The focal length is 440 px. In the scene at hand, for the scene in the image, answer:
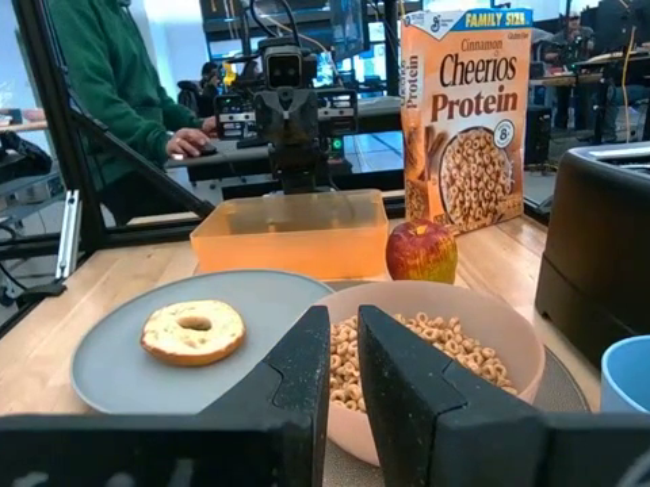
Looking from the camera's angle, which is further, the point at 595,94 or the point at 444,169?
the point at 595,94

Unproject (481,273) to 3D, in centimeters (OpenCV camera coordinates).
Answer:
(18.7, 3.7, 53.4)

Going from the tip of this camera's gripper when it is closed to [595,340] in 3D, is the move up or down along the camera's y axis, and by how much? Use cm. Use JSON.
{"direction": "down", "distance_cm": 5.5}

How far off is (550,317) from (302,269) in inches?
11.10

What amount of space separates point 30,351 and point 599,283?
537 millimetres

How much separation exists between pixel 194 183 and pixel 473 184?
2.540ft

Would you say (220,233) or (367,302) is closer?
(367,302)

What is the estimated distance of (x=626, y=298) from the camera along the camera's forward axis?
30.6 cm

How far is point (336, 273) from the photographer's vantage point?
565 millimetres

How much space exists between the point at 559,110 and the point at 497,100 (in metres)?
4.146

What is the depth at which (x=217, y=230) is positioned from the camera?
2.131ft

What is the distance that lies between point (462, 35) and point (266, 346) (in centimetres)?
46.8

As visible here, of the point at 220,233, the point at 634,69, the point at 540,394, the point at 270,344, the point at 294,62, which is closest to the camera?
the point at 540,394

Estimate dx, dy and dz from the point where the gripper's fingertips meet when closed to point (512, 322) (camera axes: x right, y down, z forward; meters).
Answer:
(0.125, 0.036, 0.204)

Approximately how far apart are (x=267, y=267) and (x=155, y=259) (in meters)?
0.226

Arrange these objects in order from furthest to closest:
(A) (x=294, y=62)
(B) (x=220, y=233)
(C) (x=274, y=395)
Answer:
(B) (x=220, y=233) → (A) (x=294, y=62) → (C) (x=274, y=395)

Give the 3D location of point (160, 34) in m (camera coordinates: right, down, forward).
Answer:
(-1.811, -2.298, 4.754)

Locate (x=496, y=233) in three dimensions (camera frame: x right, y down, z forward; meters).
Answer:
(0.252, -0.015, 0.659)

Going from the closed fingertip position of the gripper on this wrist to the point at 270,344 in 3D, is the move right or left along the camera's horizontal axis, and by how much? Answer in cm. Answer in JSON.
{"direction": "left", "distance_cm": 5.9}

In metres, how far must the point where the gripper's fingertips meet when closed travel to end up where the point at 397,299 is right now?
0.282

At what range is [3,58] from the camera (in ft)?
11.769

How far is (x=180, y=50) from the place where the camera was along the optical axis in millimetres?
4835

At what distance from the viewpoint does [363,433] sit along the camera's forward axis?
0.237 meters

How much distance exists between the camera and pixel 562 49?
3.948 m

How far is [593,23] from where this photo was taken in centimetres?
391.2

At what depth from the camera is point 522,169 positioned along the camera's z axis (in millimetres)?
703

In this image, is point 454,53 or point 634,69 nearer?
point 454,53
